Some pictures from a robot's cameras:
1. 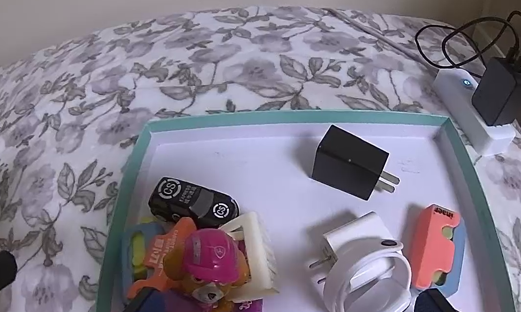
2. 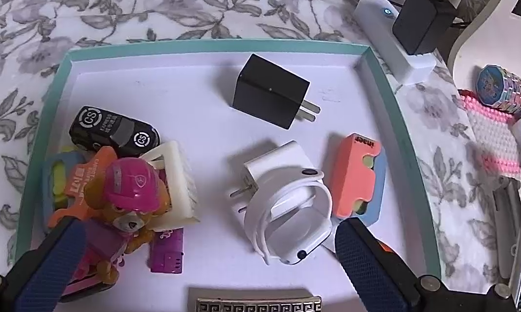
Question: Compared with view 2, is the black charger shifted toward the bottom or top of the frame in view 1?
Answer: Bottom

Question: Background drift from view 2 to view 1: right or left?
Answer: Right

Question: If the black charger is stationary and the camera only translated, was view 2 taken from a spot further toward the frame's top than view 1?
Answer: No

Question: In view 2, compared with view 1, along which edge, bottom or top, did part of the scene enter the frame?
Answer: Bottom

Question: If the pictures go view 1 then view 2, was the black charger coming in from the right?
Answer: Yes

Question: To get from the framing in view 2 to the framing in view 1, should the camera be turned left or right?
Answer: Left

